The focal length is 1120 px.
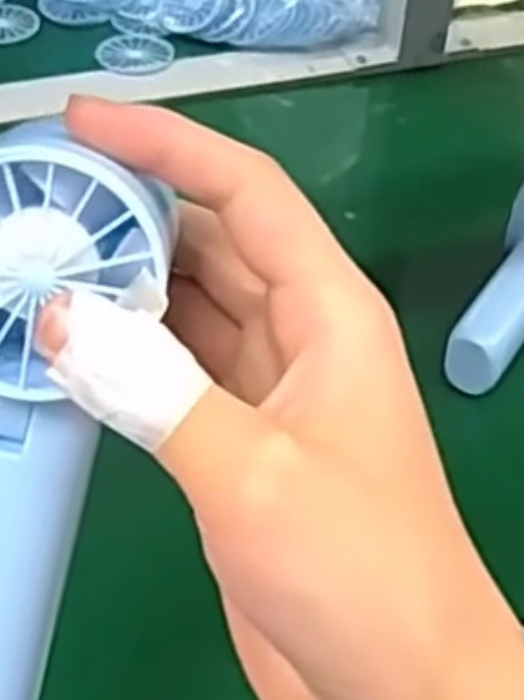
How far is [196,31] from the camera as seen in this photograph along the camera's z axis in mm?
755

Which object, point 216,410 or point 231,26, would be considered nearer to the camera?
point 216,410

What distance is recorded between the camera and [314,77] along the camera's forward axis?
754 millimetres

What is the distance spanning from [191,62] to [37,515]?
0.530m

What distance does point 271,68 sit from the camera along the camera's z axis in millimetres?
754

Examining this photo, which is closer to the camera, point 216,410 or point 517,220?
point 216,410

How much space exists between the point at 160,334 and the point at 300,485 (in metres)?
0.042

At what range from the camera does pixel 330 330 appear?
23.2 centimetres

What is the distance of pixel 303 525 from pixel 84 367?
52 millimetres

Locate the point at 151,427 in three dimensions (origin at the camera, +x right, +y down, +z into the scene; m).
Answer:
(-0.021, 0.014, 0.220)

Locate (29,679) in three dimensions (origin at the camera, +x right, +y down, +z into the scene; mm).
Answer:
(-55, 77, 283)

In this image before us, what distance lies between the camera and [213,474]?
21.6 centimetres

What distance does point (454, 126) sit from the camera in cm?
80.1

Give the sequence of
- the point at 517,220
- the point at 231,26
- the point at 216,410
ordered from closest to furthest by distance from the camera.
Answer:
the point at 216,410 < the point at 517,220 < the point at 231,26

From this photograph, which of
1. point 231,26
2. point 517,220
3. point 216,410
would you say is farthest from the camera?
point 231,26

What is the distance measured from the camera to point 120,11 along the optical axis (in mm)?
771

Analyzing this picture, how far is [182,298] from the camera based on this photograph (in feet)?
0.930

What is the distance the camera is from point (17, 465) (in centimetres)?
25.9

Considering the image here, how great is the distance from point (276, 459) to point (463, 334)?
1.099 ft

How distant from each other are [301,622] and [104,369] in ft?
0.197

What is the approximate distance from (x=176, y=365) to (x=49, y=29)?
59.9 cm

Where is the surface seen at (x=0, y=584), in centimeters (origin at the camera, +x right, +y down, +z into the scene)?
(-6.0, 5.3, 27.2)
